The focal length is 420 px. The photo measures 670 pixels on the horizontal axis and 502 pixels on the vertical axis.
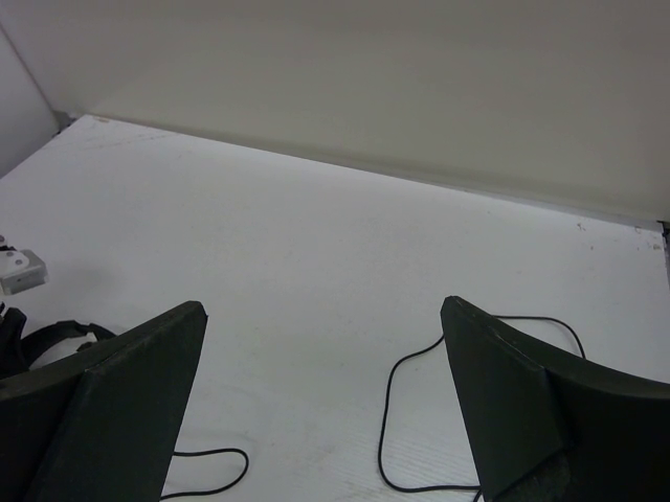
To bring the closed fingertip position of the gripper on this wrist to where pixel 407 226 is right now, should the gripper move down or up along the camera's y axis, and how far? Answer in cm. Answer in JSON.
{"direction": "up", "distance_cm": 6.1}

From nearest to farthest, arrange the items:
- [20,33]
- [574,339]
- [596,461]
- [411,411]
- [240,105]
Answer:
[596,461] → [411,411] → [574,339] → [240,105] → [20,33]

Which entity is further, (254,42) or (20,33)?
(20,33)

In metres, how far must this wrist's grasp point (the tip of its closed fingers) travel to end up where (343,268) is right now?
0.44

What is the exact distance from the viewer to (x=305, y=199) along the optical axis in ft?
2.23

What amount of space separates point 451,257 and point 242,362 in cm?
31.6

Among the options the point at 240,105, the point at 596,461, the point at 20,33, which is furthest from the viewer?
the point at 20,33

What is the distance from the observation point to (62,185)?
0.73 m

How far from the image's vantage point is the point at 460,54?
0.54 m

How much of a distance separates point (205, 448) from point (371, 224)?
37.4 centimetres

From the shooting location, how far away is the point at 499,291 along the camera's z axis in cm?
54.7

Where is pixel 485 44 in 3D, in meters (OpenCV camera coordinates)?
(0.188, -0.267, 0.521)

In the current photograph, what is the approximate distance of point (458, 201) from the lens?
658 millimetres

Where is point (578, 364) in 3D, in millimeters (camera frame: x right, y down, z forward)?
(50, 23, 85)

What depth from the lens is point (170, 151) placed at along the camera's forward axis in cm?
78.4

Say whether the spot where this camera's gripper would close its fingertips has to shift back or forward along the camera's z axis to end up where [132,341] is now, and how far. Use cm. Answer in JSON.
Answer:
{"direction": "back", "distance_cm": 4.7}

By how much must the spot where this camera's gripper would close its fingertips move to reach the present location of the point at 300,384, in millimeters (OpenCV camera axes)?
(-37, 132, 331)

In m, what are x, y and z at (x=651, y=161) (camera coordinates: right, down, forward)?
(0.433, -0.127, 0.563)

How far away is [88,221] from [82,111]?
1.193 feet

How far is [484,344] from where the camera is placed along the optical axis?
0.352ft

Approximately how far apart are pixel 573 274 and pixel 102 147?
2.795 ft

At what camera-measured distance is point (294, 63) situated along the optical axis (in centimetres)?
63.2

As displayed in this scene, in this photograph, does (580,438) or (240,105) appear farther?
(240,105)

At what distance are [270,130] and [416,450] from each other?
22.61 inches

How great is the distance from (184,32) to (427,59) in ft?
1.27

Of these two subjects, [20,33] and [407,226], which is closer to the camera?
[407,226]

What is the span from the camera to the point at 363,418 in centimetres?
45.1
